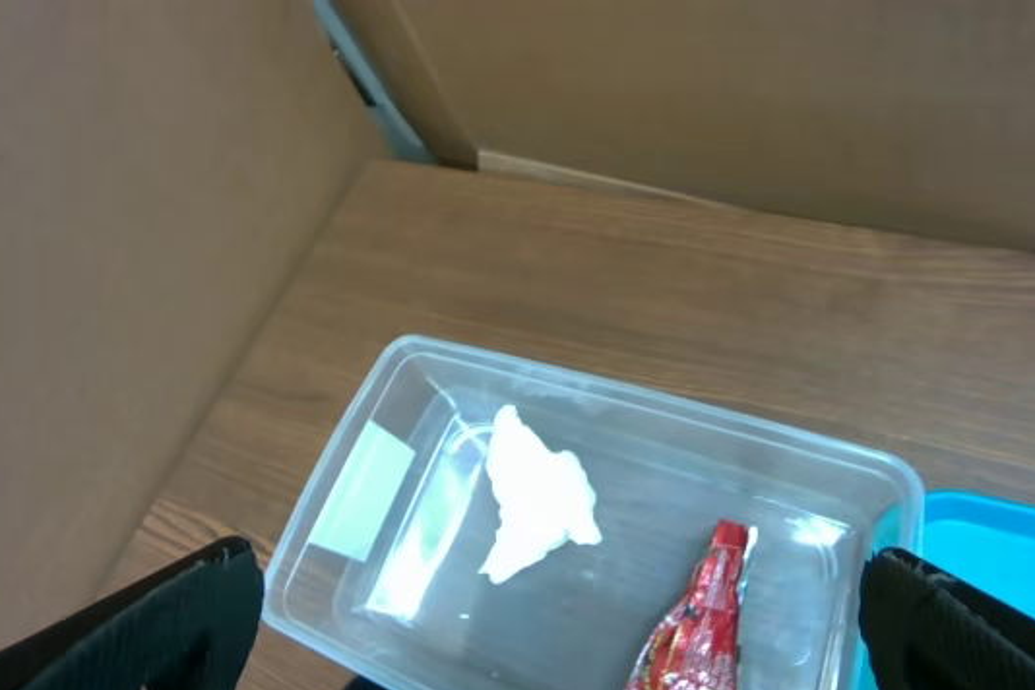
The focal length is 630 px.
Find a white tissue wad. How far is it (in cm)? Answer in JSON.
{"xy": [543, 491], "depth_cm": 39.3}
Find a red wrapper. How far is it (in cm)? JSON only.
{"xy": [689, 656], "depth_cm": 34.8}
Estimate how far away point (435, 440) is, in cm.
46.8
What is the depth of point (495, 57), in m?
0.53
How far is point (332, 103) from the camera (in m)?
0.62
